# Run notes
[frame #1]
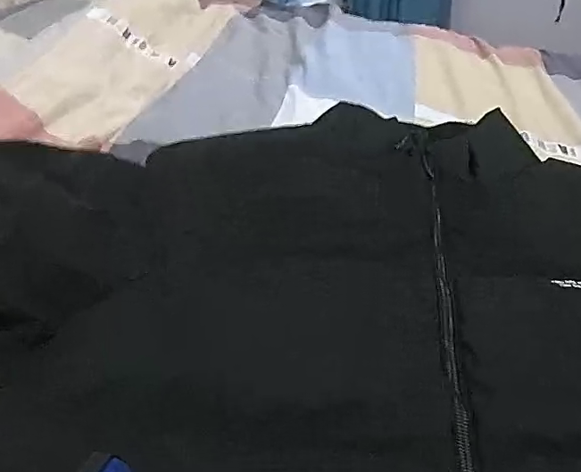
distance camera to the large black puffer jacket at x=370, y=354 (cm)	30.5
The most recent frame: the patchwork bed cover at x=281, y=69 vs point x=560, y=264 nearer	point x=560, y=264
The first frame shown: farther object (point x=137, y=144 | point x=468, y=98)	point x=468, y=98
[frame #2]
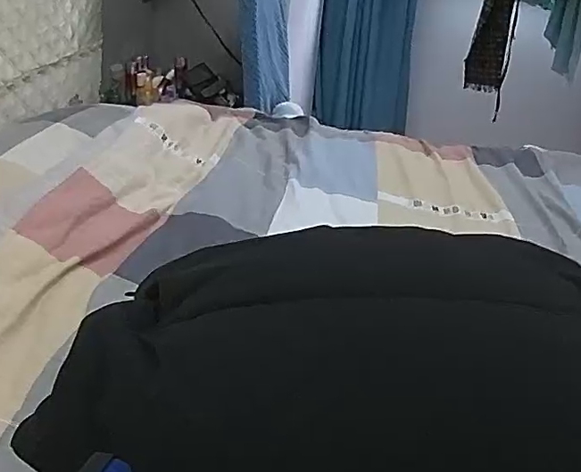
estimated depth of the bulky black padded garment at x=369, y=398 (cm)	30.7
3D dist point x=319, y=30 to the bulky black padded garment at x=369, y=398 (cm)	213.2
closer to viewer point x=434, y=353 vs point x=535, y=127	point x=434, y=353
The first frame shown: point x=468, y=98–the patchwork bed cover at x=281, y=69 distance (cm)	24.0
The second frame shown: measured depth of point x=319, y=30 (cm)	220.8
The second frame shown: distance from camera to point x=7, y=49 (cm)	94.3
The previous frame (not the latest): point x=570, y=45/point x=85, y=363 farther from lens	point x=570, y=45
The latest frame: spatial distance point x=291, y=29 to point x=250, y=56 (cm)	44.5
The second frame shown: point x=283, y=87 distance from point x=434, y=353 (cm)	135.2
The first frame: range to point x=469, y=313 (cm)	33.8
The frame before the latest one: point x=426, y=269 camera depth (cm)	37.2
